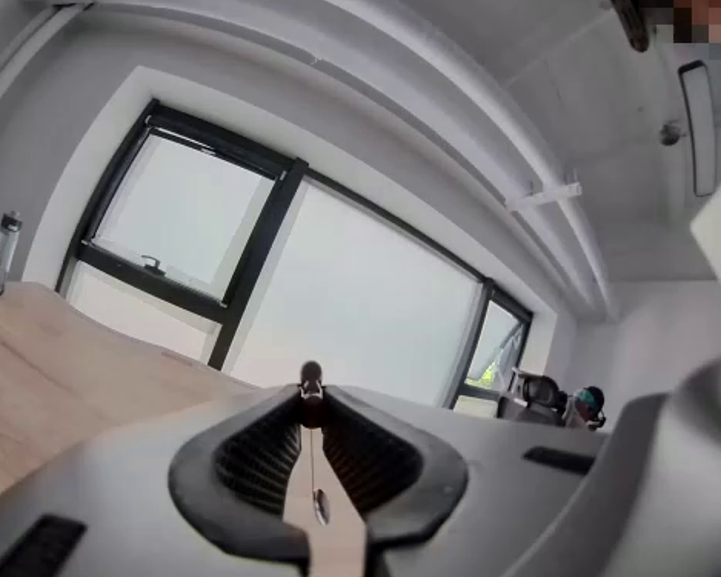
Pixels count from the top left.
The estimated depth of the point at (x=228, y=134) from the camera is 96 centimetres.
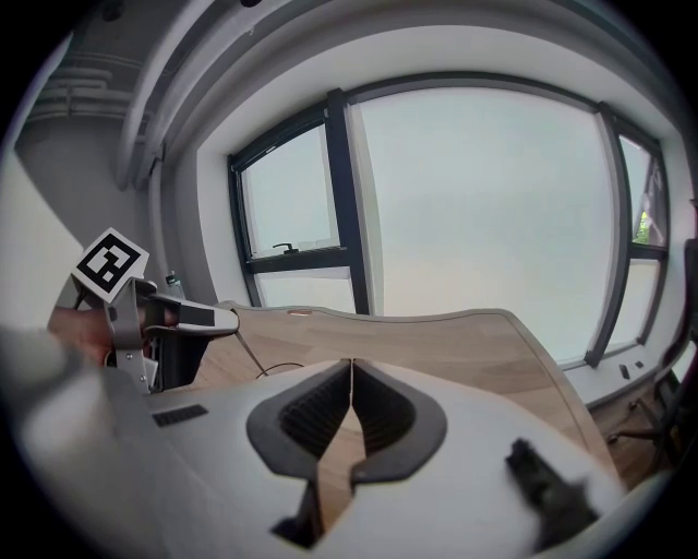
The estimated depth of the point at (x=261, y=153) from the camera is 87 centimetres.
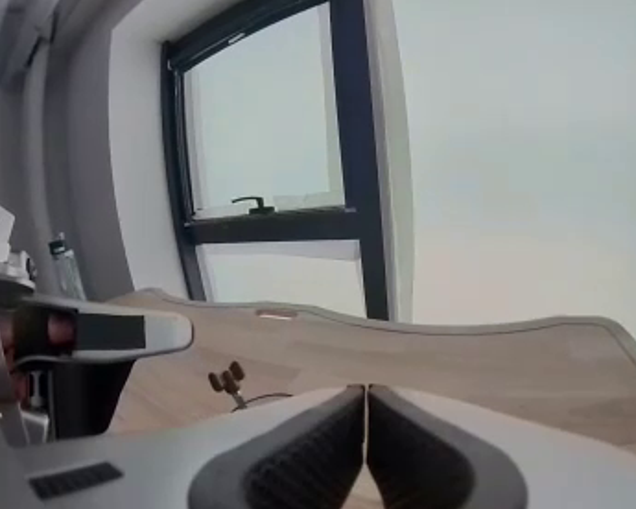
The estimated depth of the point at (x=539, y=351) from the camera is 32 centimetres.
